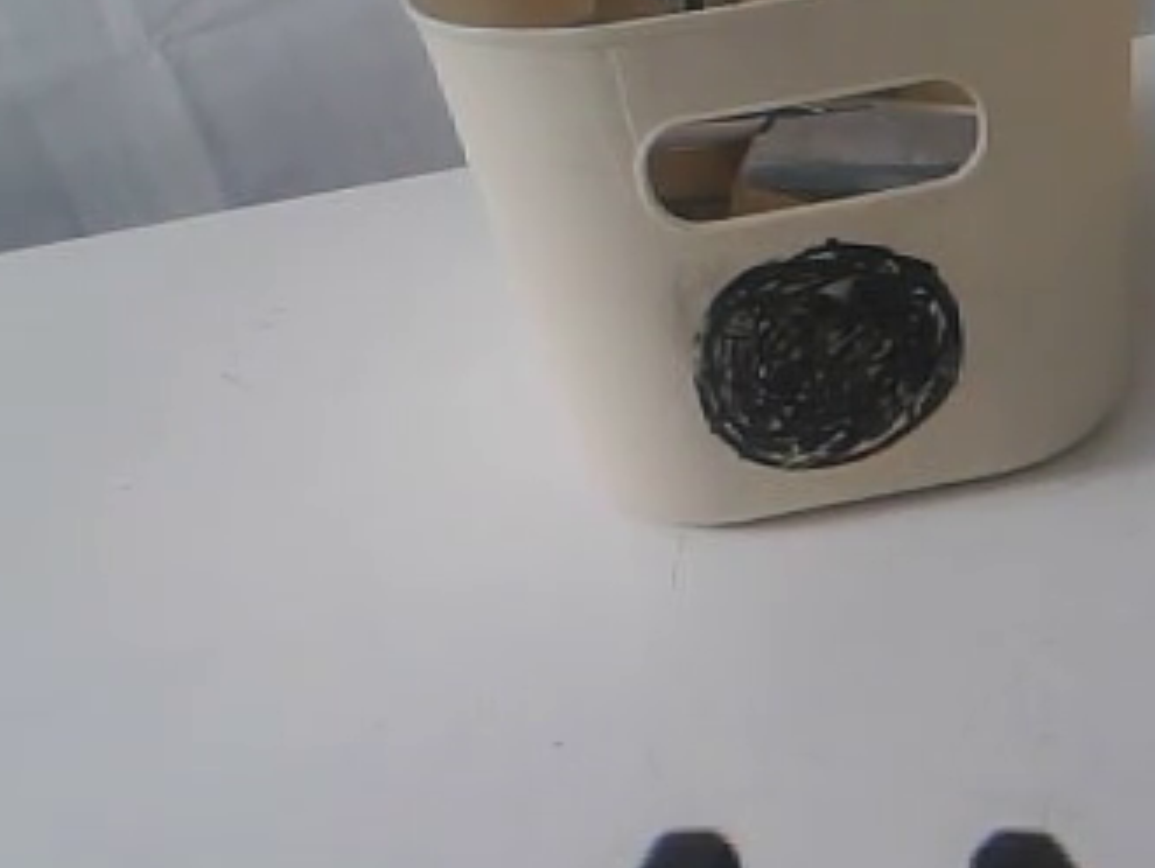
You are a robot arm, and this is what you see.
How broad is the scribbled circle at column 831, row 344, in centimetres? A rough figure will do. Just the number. 7
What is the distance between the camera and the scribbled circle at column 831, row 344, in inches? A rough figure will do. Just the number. 17
